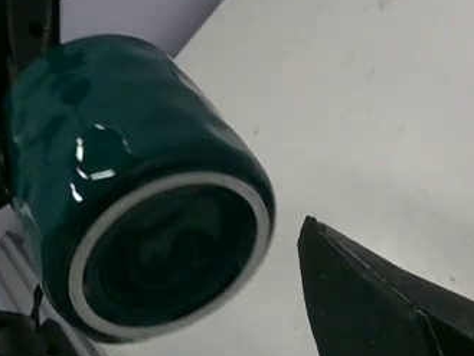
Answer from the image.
fingertips—the dark green cup distance? In cm, please.
2.1
